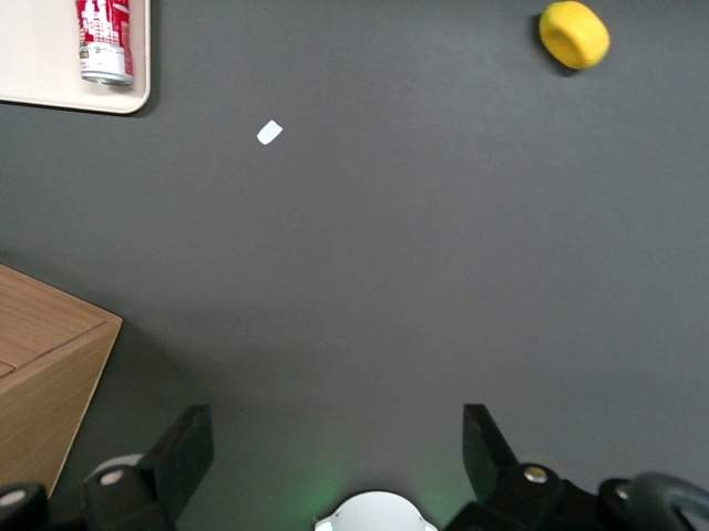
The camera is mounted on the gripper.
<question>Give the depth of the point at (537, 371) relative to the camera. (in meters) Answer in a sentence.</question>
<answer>The z-distance from the camera to the point at (537, 371) is 0.598 m.</answer>
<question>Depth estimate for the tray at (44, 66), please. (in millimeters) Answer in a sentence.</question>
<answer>The tray at (44, 66) has a depth from the camera of 511 mm.</answer>
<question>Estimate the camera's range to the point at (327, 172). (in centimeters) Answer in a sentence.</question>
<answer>Measured from the camera, the point at (327, 172) is 54.0 cm away.</answer>
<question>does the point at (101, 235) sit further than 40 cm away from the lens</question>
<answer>Yes.</answer>
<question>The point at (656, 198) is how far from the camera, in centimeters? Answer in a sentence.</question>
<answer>Seen from the camera, the point at (656, 198) lies at a depth of 55.7 cm.</answer>
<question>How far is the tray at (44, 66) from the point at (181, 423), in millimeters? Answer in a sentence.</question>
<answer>The direct distance between the tray at (44, 66) and the point at (181, 423) works out to 582 mm.</answer>
